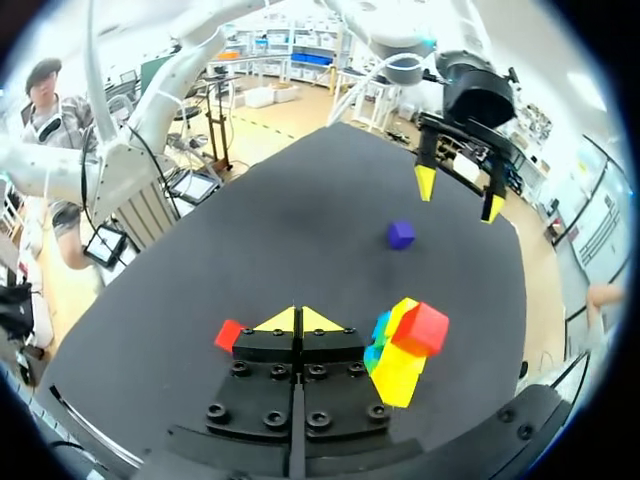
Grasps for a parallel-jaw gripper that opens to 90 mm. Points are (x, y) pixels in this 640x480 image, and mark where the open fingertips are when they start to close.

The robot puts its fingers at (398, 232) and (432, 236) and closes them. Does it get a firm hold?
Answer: No

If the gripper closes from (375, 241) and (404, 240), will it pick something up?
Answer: No

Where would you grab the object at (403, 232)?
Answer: [[379, 235], [417, 238]]

